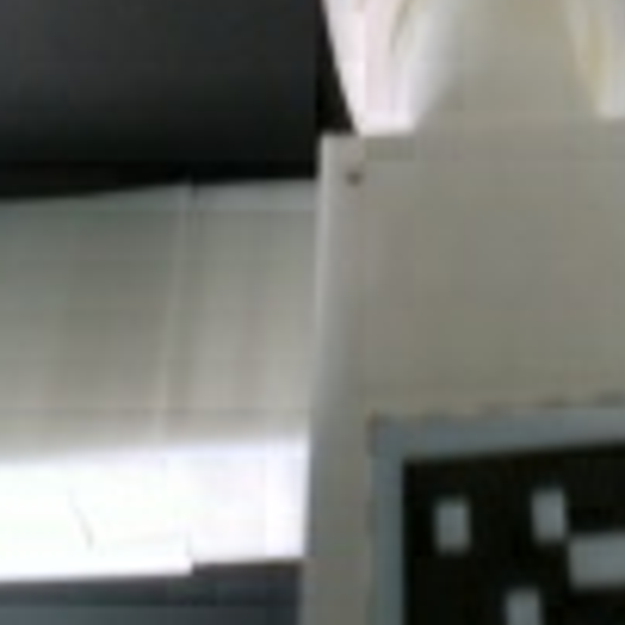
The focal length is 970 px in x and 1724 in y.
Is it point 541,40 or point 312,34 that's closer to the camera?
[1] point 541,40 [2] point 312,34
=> 1
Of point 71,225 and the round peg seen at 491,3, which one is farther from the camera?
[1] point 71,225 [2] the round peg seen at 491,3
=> 1
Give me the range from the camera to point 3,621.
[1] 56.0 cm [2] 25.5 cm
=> 2
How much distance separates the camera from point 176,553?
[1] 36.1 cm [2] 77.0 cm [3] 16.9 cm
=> 3
